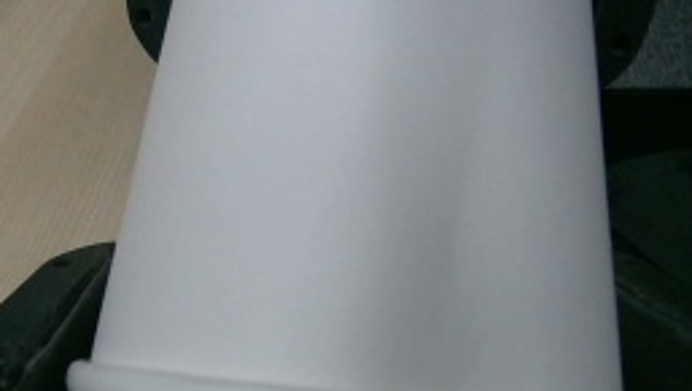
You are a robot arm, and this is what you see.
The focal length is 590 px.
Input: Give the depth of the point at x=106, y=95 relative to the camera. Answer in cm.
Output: Roughly 20.7 centimetres from the viewpoint.
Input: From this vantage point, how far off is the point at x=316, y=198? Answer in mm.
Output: 61 millimetres.
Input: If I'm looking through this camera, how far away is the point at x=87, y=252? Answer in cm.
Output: 8.4 centimetres or so.
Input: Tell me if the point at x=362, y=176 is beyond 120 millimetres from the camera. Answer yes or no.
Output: no
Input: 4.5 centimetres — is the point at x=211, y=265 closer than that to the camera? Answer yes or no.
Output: no
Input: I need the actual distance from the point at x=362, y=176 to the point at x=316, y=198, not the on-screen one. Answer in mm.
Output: It comes to 5 millimetres.
